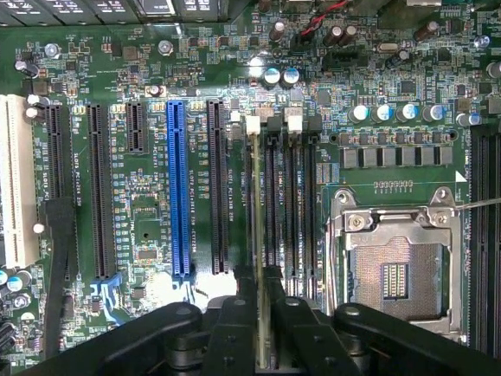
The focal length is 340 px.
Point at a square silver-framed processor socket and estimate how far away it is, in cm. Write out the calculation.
Pixel: (396, 276)
Endpoints: (327, 262), (461, 262)
Apparent span = 461 − 327 = 134 px
True span ≈ 7.6 cm
Distance from the camera = focal length × true span / apparent span = 340 × 7.6 / 134 = 19.3 cm
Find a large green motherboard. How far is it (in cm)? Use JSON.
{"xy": [73, 74], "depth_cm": 17.8}
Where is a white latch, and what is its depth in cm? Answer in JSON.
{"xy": [253, 126], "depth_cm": 16.4}
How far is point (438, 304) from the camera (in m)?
0.19
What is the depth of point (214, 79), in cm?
18.1
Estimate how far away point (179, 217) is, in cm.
17.7
